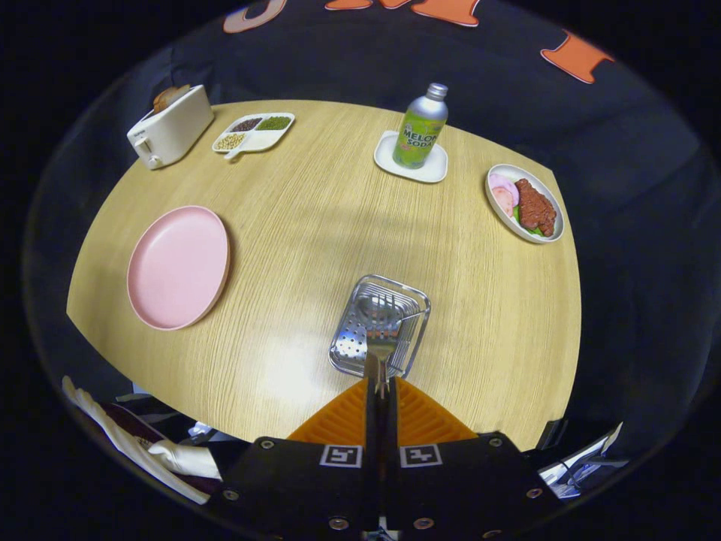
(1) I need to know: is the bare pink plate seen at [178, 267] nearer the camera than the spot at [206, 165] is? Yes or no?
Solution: Yes
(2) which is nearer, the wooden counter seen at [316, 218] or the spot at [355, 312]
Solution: The spot at [355, 312]
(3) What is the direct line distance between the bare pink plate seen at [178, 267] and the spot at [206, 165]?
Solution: 0.25 meters
